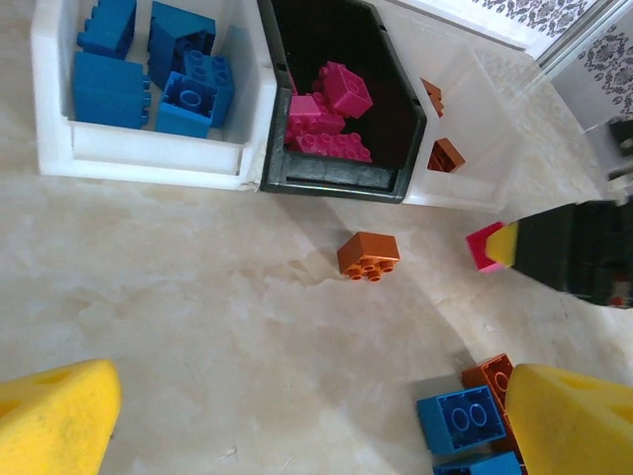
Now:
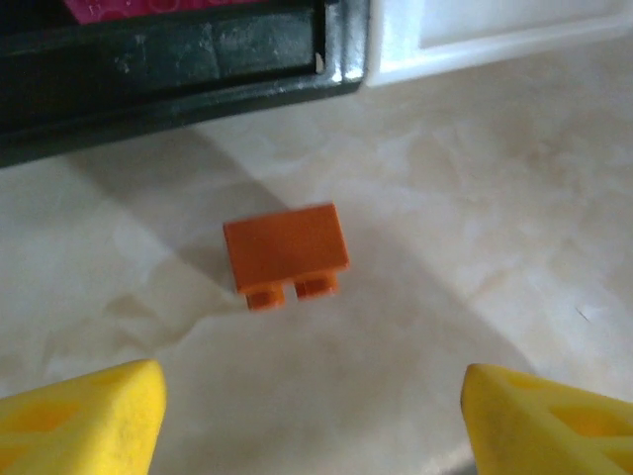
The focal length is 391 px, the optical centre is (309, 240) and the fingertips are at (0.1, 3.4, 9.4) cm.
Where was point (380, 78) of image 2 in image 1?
[408, 201]
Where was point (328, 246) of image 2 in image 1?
[392, 250]
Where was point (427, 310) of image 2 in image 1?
[419, 304]
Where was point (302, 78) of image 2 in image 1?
[383, 192]
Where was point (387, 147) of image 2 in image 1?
[401, 234]
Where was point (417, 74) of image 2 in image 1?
[420, 203]
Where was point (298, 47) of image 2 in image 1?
[384, 181]
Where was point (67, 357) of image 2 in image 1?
[273, 277]
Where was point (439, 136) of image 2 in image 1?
[423, 235]
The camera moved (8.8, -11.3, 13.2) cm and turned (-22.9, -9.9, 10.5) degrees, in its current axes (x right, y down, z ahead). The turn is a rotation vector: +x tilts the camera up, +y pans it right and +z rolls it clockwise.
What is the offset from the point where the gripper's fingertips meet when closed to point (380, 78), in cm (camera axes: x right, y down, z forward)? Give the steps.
Same point in image 1: (408, 201)
Lens distortion: small
Corrected for the turn = (408, 201) rotated by (22.9, 9.9, -10.5) degrees = (478, -12)
Disparity in x = 478 - 380 = 98 px
Pixels from centre = 478 - 309 = 169 px
Depth = (focal length · move right - pixels from centre · move ahead) / disparity = (391 · 8.8 - 169 · 13.2) / 98 = (3440.8 - 2230.8) / 98 = 1210 / 98 = 12.3 cm
Right of the camera = (x - centre x) · depth / focal length = (380 - 309) · 12.3 / 391 = 2.2 cm
Down from the camera = (y - centre y) · depth / focal length = (78 - 240) · 12.3 / 391 = -5.1 cm
From the fingertips = (right, down, depth) - fingertips = (2.2, -5.1, 12.3) - (0.1, 3.4, 9.4) = (2.1, -8.5, 2.9) cm
Would the fingertips close on that exact spot? no
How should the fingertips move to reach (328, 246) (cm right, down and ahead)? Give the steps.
Same point in image 1: (392, 250)
Lens distortion: small
Corrected for the turn = (392, 250) rotated by (22.9, 9.9, -10.5) degrees = (462, 58)
Disparity in y = 58 - 246 = -188 px
Pixels from centre = 58 - 240 = -182 px
Depth = (focal length · move down - pixels from centre · move ahead) / disparity = (391 · (-11.3) - (-182) · 13.2) / (-188) = (-4418.3 - (-2402.4)) / (-188) = -2015.9 / (-188) = 10.7 cm
Right of the camera = (x - centre x) · depth / focal length = (328 - 309) · 10.7 / 391 = 0.5 cm
Down from the camera = (y - centre y) · depth / focal length = (246 - 240) · 10.7 / 391 = 0.2 cm
From the fingertips = (right, down, depth) - fingertips = (0.5, 0.2, 10.7) - (0.1, 3.4, 9.4) = (0.4, -3.2, 1.3) cm
Would the fingertips close on that exact spot? no
